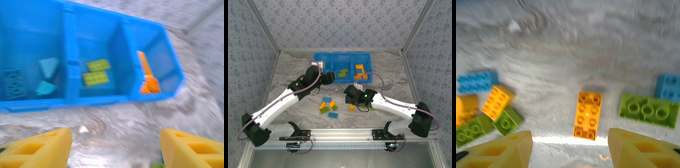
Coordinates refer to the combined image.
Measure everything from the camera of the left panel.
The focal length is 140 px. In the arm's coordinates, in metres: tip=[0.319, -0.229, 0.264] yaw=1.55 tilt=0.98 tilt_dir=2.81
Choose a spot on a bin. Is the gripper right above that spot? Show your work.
Bin: at (105, 99)
Going straight down, the gripper lands at: (69, 147)
Gap right in the picture ~ 0.061 m
Gap up in the picture ~ 0.100 m
Picture right, in the arm's axes = (cos(yaw), sin(yaw)) = (cos(1.55), sin(1.55)) = (0.021, 1.000)
Picture up, in the arm's axes = (-sin(yaw), cos(yaw)) = (-1.000, 0.021)
Move = gap right * picture right + gap up * picture up = 0.061 * (0.021, 1.000) + 0.100 * (-1.000, 0.021) = (-0.099, 0.063) m
New position = tip + move = (0.319, -0.229) + (-0.099, 0.063) = (0.220, -0.166) m
Distance to move = sqrt((-0.099)**2 + 0.063**2) = 0.117 m
Lined up (within 0.02 m)? 0.117 >= 0.02, so no
